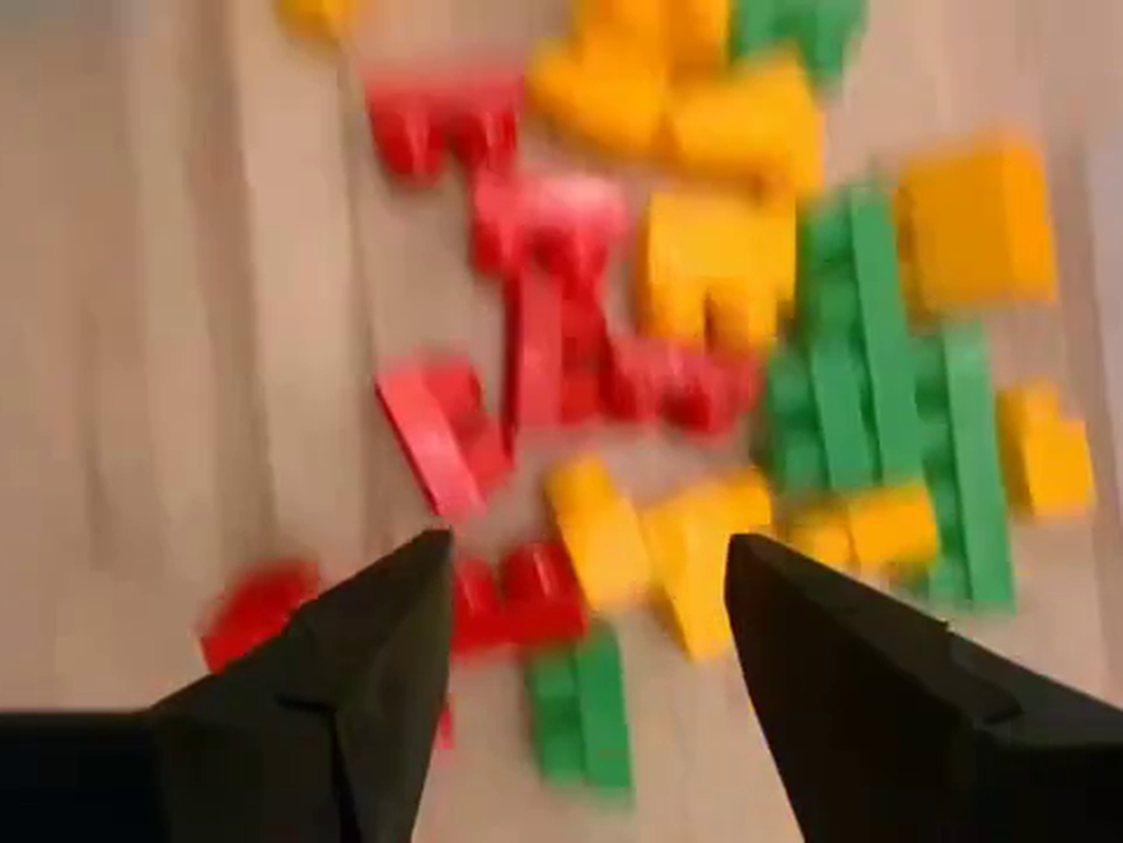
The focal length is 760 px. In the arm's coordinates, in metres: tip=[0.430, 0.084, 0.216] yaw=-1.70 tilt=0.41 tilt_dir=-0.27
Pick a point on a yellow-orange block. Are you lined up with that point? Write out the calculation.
Yellow-orange block: at (595, 511)
Where the gripper would land: (521, 493)
Offset right in the picture ≈ 0.028 m
Offset up in the picture ≈ -0.006 m
Picture right, in the arm's axes = (cos(yaw), sin(yaw)) = (cos(-1.70), sin(-1.70)) = (-0.129, -0.992)
Picture up, in the arm's axes = (-sin(yaw), cos(yaw)) = (0.992, -0.129)
Move = offset right · picture right + offset up · picture up = 0.028 · (-0.129, -0.992) + (-0.006) · (0.992, -0.129) = (-0.010, -0.027) m
Target = tip + move = (0.430, 0.084) + (-0.010, -0.027) = (0.420, 0.057) m
Distance to move = √((-0.010)² + (-0.027)²) = 0.029 m
Lined up (within 0.02 m)? 0.029 ≥ 0.02, so no
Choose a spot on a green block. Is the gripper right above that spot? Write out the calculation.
Green block: at (962, 469)
Where the gripper would land: (521, 493)
Offset right in the picture ≈ 0.190 m
Offset up in the picture ≈ 0.011 m
Picture right, in the arm's axes = (cos(yaw), sin(yaw)) = (cos(-1.70), sin(-1.70)) = (-0.129, -0.992)
Picture up, in the arm's axes = (-sin(yaw), cos(yaw)) = (0.992, -0.129)
Move = offset right · picture right + offset up · picture up = 0.190 · (-0.129, -0.992) + 0.011 · (0.992, -0.129) = (-0.014, -0.190) m
Target = tip + move = (0.430, 0.084) + (-0.014, -0.190) = (0.416, -0.106) m
Distance to move = √((-0.014)² + (-0.190)²) = 0.191 m
Lined up (within 0.02 m)? 0.191 ≥ 0.02, so no
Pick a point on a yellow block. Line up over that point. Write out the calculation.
Yellow block: at (974, 190)
Where the gripper would land: (521, 493)
Offset right in the picture ≈ 0.183 m
Offset up in the picture ≈ 0.124 m
Picture right, in the arm's axes = (cos(yaw), sin(yaw)) = (cos(-1.70), sin(-1.70)) = (-0.129, -0.992)
Picture up, in the arm's axes = (-sin(yaw), cos(yaw)) = (0.992, -0.129)
Move = offset right · picture right + offset up · picture up = 0.183 · (-0.129, -0.992) + 0.124 · (0.992, -0.129) = (0.099, -0.198) m
Target = tip + move = (0.430, 0.084) + (0.099, -0.198) = (0.529, -0.114) m
Distance to move = √(0.099² + (-0.198)²) = 0.221 m
Lined up to begin with (within 0.02 m)? 0.221 ≥ 0.02, so no
